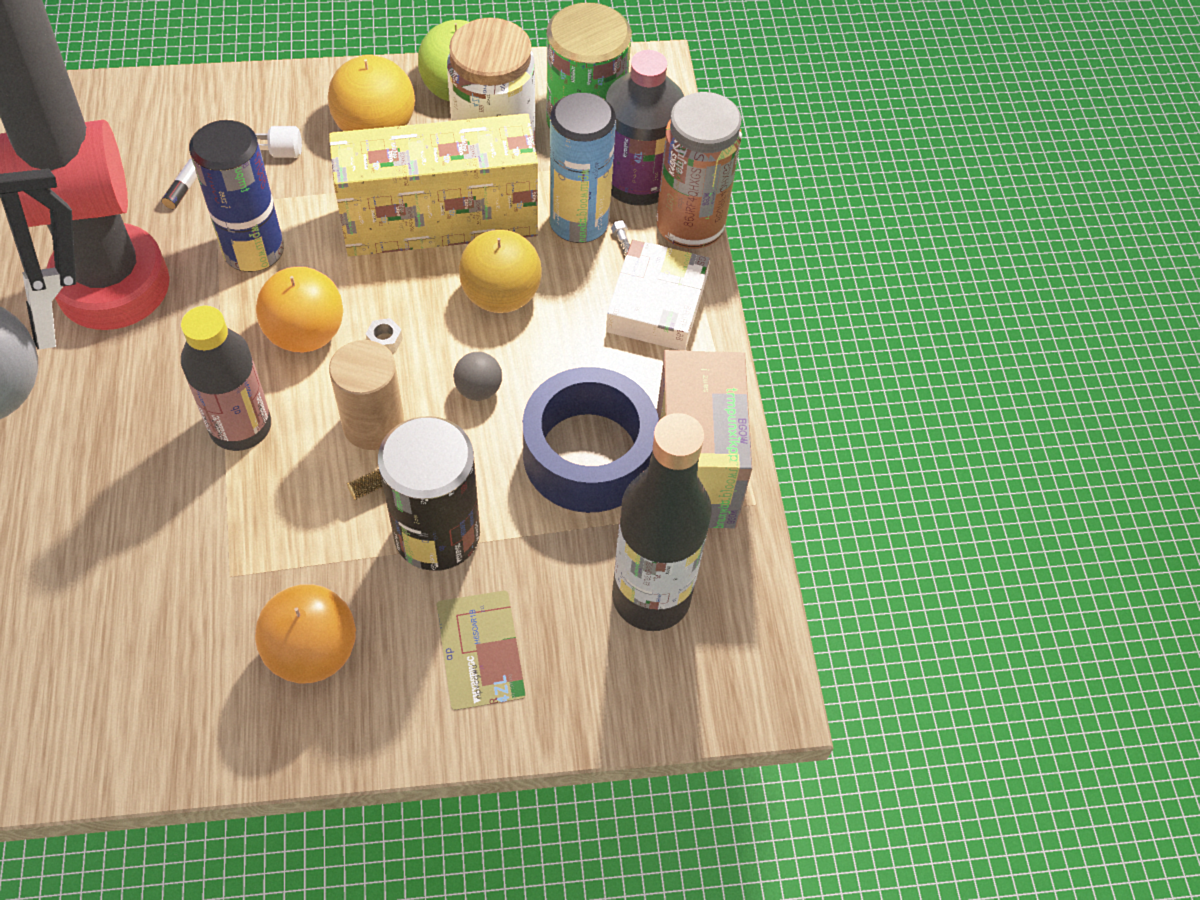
Can you tell how far the bottle seen at (223, 380) is from the camera? In cm, please. No need to be exact.
Answer:
Approximately 97 centimeters
how far away is the can seen at (237, 194) from the camera in this shot
In cm, please. No need to be exact.
Answer:
Approximately 105 centimeters
Estimate the true distance between the spot at (360, 187) and the spot at (749, 379). In cm, please. No need to be exact.
Answer:
Approximately 36 centimeters
Along the viewing direction, how far away is the spot at (671, 97)? In cm, please. No need to be exact.
Answer:
Approximately 111 centimeters
